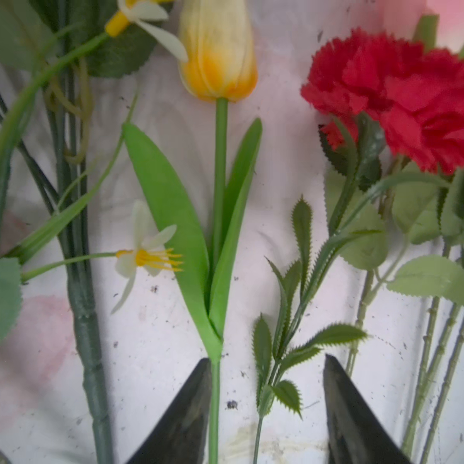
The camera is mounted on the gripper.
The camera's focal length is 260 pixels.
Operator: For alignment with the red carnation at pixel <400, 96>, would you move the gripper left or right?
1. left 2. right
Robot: 2
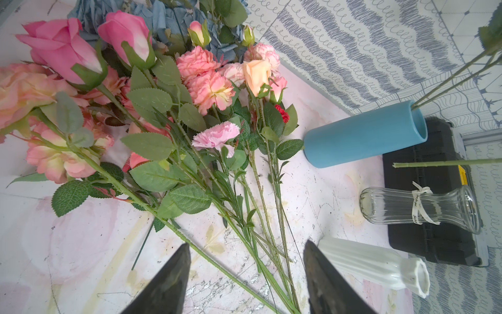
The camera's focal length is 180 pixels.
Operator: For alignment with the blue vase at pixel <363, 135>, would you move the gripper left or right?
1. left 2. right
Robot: 2
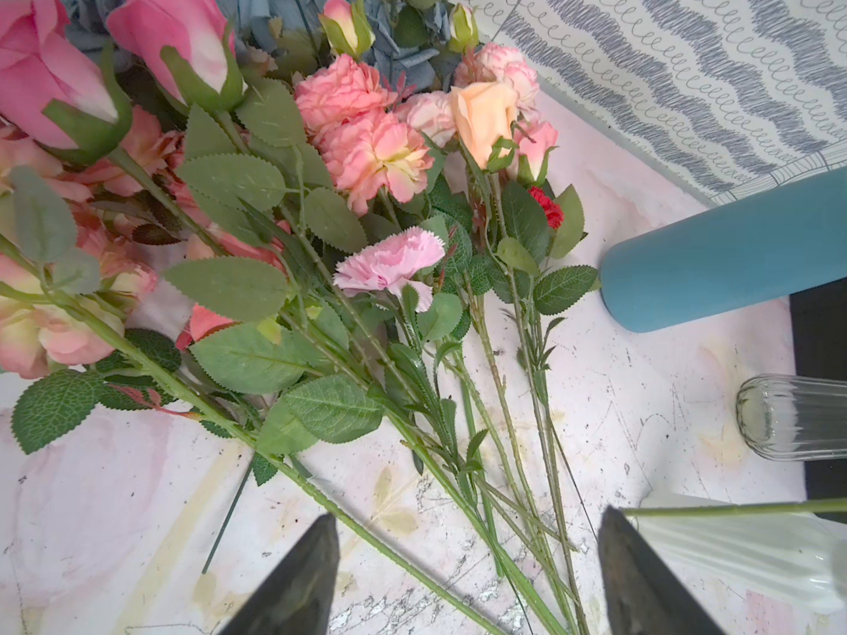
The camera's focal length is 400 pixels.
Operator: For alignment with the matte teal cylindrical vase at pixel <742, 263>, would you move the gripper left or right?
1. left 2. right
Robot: 2
